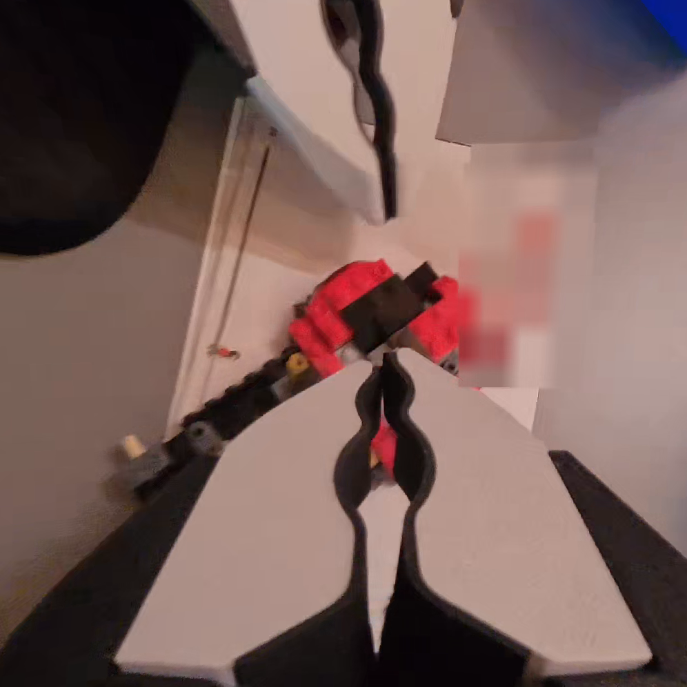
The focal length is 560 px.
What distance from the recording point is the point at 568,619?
0.062 meters

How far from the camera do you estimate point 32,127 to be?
205 millimetres

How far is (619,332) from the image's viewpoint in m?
0.211

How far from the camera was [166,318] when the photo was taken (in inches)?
8.28

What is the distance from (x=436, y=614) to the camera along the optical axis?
0.065 m

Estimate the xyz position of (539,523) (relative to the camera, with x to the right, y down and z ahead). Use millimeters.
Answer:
(29, 27, 76)

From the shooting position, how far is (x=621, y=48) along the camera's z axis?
0.236 metres

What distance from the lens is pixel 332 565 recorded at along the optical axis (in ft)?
0.237

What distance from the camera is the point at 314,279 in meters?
0.213

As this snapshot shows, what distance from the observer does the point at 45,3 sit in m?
0.213
